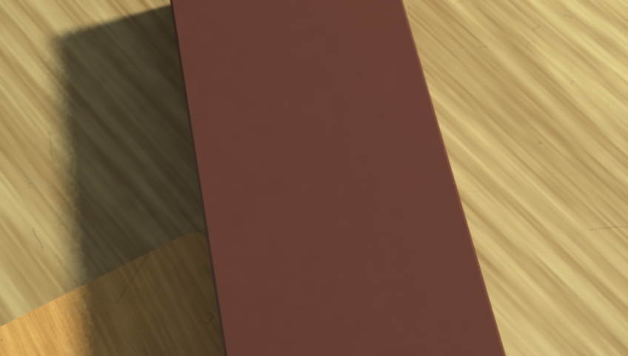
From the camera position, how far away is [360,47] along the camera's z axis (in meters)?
0.331

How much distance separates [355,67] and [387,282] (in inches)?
2.80

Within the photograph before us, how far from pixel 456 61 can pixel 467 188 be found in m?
0.049

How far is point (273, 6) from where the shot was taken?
1.115ft

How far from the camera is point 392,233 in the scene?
0.299 metres

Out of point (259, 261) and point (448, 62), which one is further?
point (448, 62)

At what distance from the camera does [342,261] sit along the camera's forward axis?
0.969 ft

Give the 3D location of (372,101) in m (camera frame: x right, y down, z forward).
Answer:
(0.017, -0.022, 0.322)

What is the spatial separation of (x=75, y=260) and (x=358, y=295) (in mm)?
93

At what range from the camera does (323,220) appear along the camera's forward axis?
30.2 cm

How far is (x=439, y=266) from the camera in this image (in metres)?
0.294

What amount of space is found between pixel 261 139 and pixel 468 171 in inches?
2.80

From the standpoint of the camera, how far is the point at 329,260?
295mm

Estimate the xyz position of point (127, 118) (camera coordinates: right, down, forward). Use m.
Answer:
(-0.061, -0.019, 0.357)

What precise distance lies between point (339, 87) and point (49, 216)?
9.8cm

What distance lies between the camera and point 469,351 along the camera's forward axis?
0.926 ft

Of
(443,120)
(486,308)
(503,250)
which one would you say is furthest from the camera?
(443,120)

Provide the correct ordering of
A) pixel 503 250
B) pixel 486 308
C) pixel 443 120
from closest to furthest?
pixel 486 308
pixel 503 250
pixel 443 120

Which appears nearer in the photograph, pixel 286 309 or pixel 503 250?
pixel 286 309

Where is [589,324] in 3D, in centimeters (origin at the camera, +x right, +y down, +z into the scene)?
(8.0, 4.3, 31.9)

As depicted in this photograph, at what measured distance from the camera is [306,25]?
1.102ft

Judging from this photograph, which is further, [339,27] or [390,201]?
[339,27]
